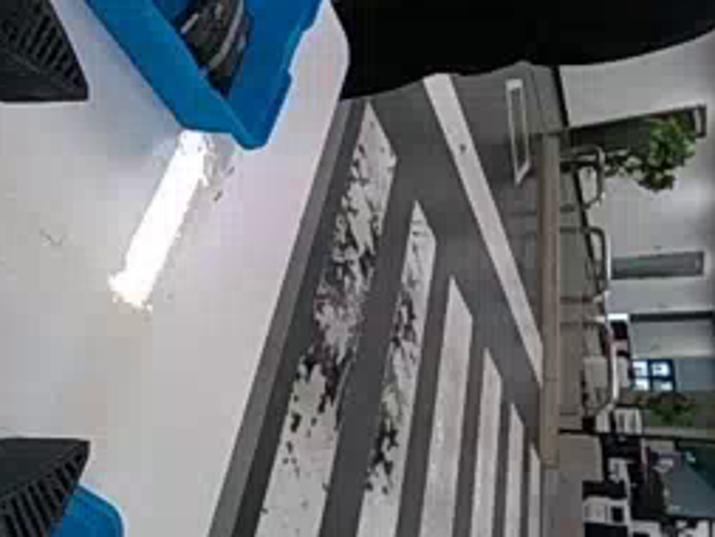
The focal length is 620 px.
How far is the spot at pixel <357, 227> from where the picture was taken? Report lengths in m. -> 2.790 m
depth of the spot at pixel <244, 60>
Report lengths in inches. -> 23.9 in
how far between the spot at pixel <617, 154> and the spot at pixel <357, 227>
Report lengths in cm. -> 736.8 cm
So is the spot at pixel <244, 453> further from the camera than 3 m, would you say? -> no
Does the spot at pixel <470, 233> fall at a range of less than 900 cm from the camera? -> yes
